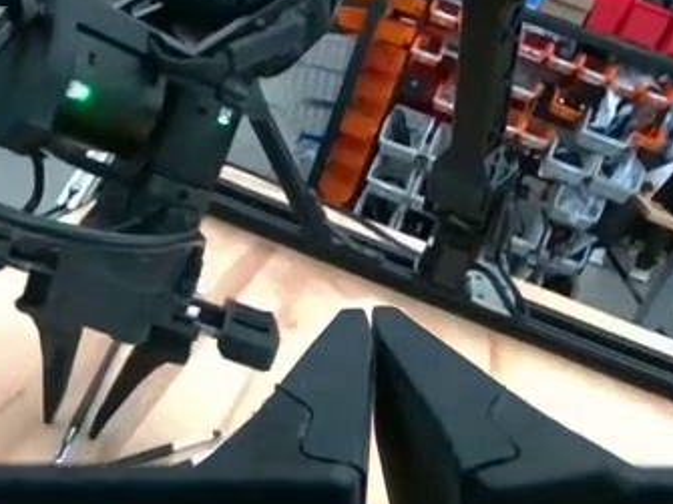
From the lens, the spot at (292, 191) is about 0.681 metres away.
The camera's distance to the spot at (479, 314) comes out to 0.686 metres.
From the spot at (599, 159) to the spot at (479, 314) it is 1.588 metres.
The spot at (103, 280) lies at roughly 0.289 metres from the camera.
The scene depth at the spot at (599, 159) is 2.078 metres.
